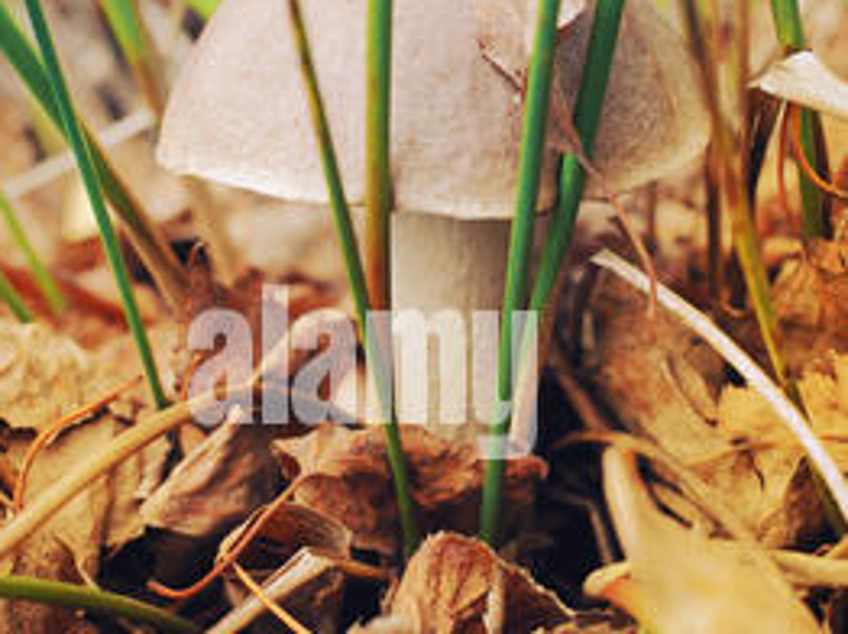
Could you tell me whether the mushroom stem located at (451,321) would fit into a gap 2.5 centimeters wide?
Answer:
Yes
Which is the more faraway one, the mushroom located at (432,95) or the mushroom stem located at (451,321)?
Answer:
The mushroom stem
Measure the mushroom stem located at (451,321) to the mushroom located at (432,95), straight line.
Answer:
39 millimeters
